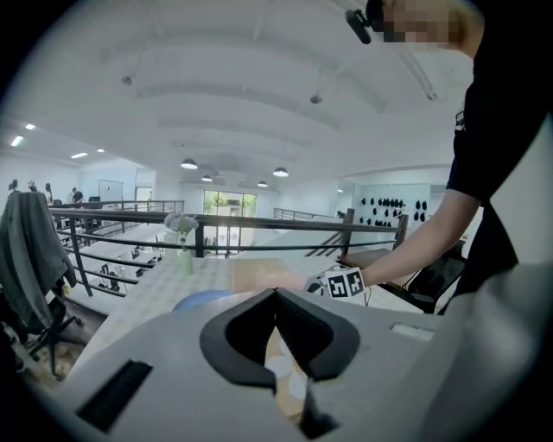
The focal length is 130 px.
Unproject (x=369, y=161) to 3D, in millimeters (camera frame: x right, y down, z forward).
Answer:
(2156, -1420, 2470)

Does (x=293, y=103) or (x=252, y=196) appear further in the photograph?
(x=252, y=196)

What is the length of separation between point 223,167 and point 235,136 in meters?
1.67

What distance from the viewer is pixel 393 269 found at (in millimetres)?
252

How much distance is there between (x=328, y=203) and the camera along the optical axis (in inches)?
151.72

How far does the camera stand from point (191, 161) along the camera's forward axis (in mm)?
3306

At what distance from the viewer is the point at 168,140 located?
10.341 feet

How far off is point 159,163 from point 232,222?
5374 mm

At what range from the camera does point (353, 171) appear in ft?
9.48

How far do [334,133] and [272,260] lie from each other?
398.2cm

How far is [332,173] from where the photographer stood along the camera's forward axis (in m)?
3.50

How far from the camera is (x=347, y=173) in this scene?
305.6 cm

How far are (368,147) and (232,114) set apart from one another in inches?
133.43

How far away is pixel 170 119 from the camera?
2375mm

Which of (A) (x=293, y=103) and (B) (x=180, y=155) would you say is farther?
(B) (x=180, y=155)

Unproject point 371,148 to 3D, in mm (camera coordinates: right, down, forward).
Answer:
(2194, -1702, 2345)

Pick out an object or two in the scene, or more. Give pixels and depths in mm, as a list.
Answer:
- blue plate [200, 299]: 396 mm

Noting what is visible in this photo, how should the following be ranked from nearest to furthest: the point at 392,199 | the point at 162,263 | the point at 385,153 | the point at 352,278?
the point at 352,278
the point at 162,263
the point at 385,153
the point at 392,199
